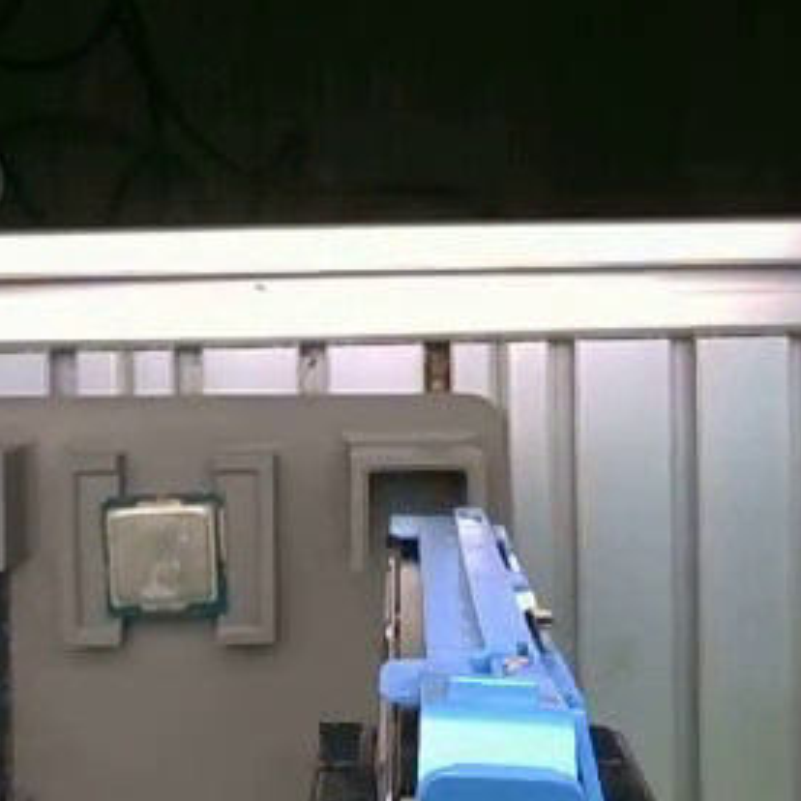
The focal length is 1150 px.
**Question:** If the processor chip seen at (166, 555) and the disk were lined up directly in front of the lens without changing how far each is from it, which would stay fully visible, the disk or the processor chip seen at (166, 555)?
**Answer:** The disk

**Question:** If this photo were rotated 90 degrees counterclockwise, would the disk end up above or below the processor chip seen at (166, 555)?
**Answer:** Above

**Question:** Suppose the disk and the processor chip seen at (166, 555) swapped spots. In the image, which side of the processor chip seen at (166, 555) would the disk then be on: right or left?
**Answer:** Left

